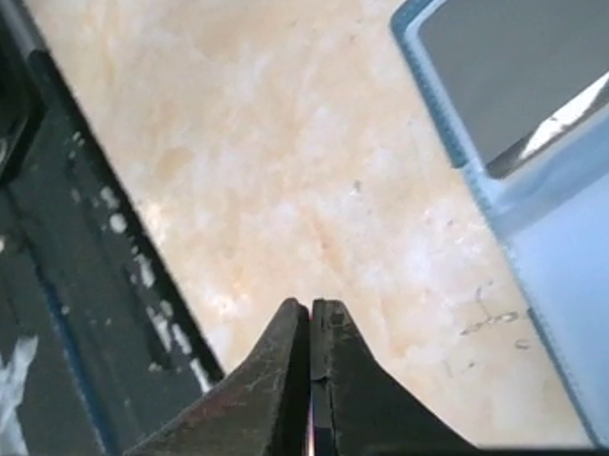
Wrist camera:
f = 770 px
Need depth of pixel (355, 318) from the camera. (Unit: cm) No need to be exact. 23
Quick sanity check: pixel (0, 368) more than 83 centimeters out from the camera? No
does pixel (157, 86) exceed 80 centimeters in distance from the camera No
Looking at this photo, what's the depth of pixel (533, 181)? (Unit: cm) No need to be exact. 19
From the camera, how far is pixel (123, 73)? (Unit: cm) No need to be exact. 35
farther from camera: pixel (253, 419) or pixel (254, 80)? pixel (254, 80)
